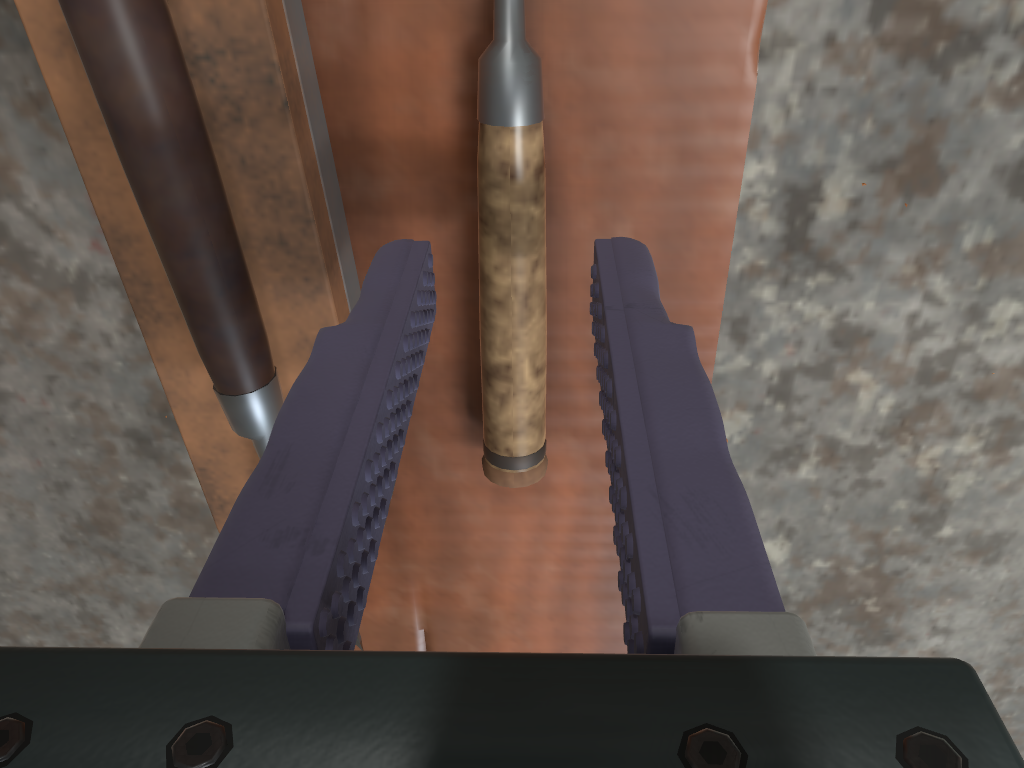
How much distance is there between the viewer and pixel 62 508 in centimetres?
45.4

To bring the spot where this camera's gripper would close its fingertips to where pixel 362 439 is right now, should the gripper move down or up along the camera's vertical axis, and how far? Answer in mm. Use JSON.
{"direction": "down", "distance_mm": 31}

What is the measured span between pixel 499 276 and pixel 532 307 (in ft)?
0.040

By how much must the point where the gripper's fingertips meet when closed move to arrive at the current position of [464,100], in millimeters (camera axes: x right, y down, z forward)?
(-12, -45, 20)

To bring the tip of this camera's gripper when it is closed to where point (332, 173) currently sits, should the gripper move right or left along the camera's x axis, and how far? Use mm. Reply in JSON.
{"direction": "left", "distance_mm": 44}

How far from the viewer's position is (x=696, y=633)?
7.5cm

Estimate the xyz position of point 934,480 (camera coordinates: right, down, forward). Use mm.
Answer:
(227, 52, 422)

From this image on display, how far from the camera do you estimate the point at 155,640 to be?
2.92 inches

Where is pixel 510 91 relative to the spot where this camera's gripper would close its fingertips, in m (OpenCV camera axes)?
(-0.001, -0.041, 0.005)

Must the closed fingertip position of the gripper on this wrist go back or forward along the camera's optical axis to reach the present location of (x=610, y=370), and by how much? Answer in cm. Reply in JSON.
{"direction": "back", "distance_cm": 4.4}

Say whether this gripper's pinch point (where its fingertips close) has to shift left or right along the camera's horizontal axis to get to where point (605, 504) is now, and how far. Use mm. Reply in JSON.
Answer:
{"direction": "right", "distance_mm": 30}

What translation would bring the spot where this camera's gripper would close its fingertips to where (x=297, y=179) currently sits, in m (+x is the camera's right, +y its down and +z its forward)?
(-0.047, -0.022, 0.005)

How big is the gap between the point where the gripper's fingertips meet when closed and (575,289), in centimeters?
4.9

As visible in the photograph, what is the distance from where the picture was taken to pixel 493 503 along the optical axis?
25.6 cm

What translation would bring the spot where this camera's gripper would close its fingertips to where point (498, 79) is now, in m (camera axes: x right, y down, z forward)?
(-0.003, -0.043, 0.004)

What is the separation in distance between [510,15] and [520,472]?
0.388ft

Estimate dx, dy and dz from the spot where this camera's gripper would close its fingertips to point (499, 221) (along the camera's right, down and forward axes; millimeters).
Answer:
(-3, -16, 20)

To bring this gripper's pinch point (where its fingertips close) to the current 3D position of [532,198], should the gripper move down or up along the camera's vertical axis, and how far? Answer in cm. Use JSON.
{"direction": "up", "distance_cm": 2.1}

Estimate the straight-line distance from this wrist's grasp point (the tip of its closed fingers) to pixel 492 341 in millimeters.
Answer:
39
